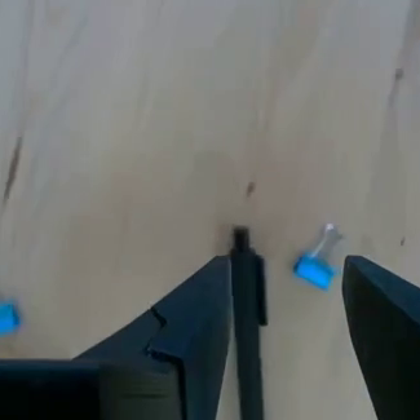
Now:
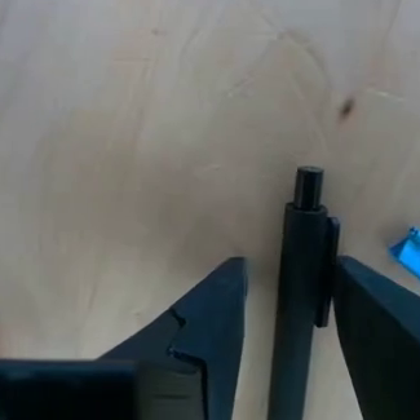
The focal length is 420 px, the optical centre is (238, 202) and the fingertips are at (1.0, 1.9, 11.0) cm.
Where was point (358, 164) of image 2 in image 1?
[263, 219]
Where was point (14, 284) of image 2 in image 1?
[53, 337]
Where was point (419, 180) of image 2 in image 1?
[301, 223]
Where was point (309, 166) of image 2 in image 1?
[239, 226]
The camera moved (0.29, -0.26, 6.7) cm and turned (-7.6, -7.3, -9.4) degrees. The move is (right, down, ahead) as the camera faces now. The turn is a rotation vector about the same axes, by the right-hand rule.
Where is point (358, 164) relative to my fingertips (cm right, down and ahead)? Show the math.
In image 1: (263, 219)
Lens distortion: small
Without the rotation = (263, 219) rotated by (7.6, 7.3, 9.4) degrees = (319, 172)
Shift in x = 319 − 358 = -39 px
Pixels from centre = 319 − 238 = 81 px
Depth = (focal length × move right − pixels from centre × move ahead) / shift = (420 × 0.29 − 81 × 6.7) / (-39) = (121.8 − 542.7) / (-39) = -420.9 / (-39) = 10.8 cm
Right of the camera = (x − centre x) × depth / focal length = (358 − 238) × 10.8 / 420 = 3.1 cm
Down from the camera = (y − centre y) × depth / focal length = (164 − 202) × 10.8 / 420 = -1.0 cm
Offset = (right, down, depth) − fingertips = (3.1, -1.0, 10.8) − (1.0, 1.9, 11.0) = (2.1, -2.9, -0.2) cm
Between the fingers? no
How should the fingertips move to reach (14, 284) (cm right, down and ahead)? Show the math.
In image 1: (53, 337)
Lens distortion: small
Without the rotation = (53, 337) rotated by (7.6, 7.3, 9.4) degrees = (104, 248)
Shift in x = 104 − 14 = 90 px
Pixels from centre = 104 − 238 = -134 px
Depth = (focal length × move right − pixels from centre × move ahead) / shift = (420 × 0.29 − (-134) × 6.7) / 90 = (121.8 − (-897.8)) / 90 = 1019.6 / 90 = 11.3 cm
Right of the camera = (x − centre x) × depth / focal length = (14 − 238) × 11.3 / 420 = -6.0 cm
Down from the camera = (y − centre y) × depth / focal length = (284 − 202) × 11.3 / 420 = 2.2 cm
Offset = (right, down, depth) − fingertips = (-6.0, 2.2, 11.3) − (1.0, 1.9, 11.0) = (-7.0, 0.3, 0.3) cm
Between the fingers? no
